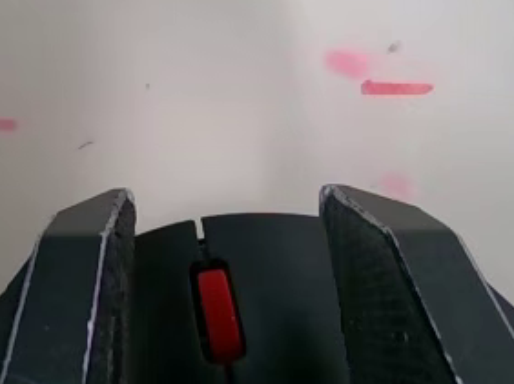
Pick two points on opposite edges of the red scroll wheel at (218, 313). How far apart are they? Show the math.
Actual size: about 1.4 cm
Edge pixels: (210, 269), (229, 365)
Size in pixels = sqrt((229 - 210)^2 + (365 - 269)^2) = 98 px
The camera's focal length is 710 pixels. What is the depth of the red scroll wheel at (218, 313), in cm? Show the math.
Depth = focal length * actual size / size in pixels = 710 * 1.4 / 98 = 10.1 cm
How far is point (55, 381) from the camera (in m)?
0.061
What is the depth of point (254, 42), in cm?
15.1
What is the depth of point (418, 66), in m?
0.145
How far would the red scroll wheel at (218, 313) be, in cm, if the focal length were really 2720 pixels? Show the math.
Depth = focal length * actual size / size in pixels = 2720 * 1.4 / 98 = 38.9 cm
